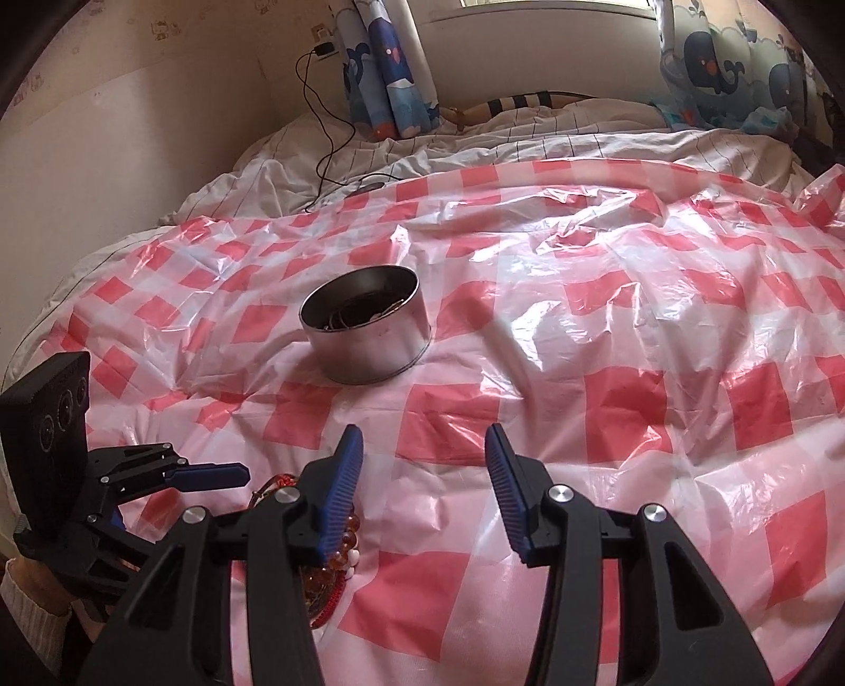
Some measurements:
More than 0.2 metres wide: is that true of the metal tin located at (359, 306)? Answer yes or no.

No.

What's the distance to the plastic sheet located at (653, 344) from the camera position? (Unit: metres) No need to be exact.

It's about 0.17 metres away.

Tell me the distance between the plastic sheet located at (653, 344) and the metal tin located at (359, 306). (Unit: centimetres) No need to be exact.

23 centimetres

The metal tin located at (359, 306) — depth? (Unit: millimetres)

284 millimetres, roughly.

